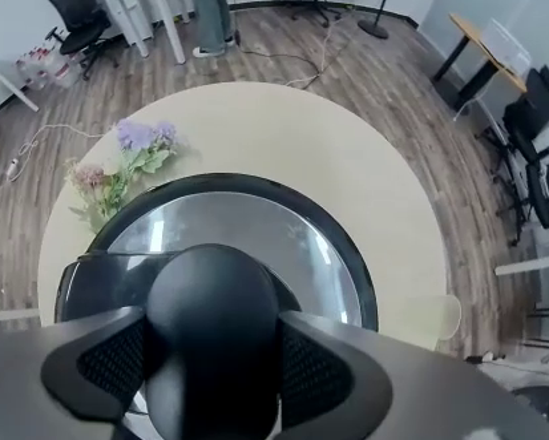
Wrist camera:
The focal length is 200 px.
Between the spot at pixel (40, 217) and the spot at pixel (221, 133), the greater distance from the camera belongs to the spot at pixel (40, 217).
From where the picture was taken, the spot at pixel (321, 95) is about 151 centimeters away.
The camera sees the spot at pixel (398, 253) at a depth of 44 centimeters.
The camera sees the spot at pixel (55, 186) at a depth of 102 centimeters.
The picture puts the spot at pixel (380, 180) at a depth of 48 centimeters.
